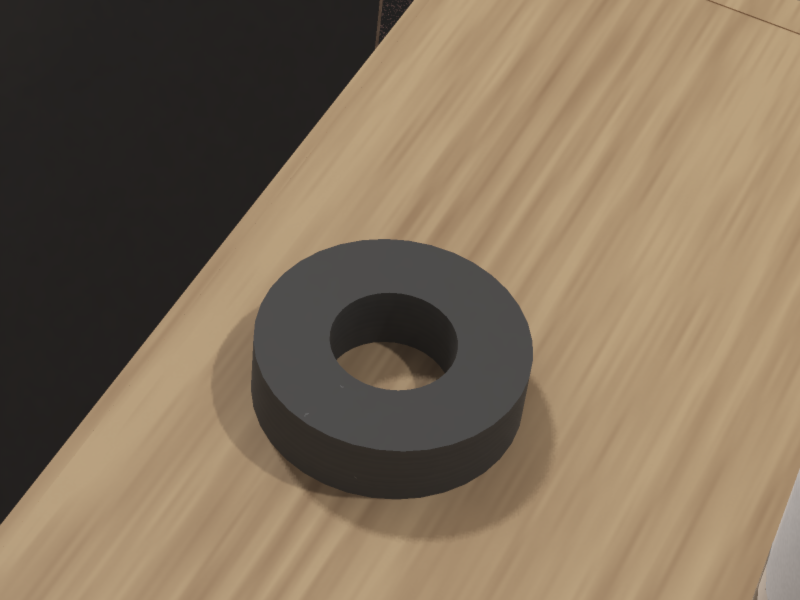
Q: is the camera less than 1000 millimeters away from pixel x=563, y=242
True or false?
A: true
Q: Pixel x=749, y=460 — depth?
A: 545 millimeters
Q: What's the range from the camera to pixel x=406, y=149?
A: 610 millimeters
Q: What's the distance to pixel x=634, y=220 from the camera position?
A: 599 millimeters
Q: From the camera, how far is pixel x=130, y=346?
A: 1355 millimeters
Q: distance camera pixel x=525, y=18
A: 653 millimeters
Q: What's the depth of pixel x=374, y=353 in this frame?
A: 558 millimeters
